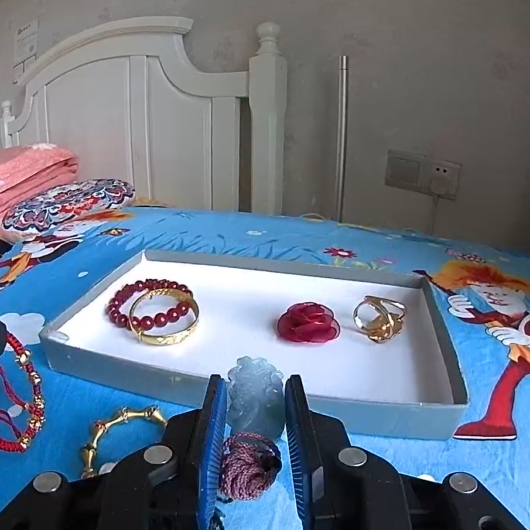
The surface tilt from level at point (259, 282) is 30°.
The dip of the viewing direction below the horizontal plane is 25°.
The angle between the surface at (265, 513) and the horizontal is 0°.
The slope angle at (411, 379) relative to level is 3°.
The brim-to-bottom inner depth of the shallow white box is 1in.
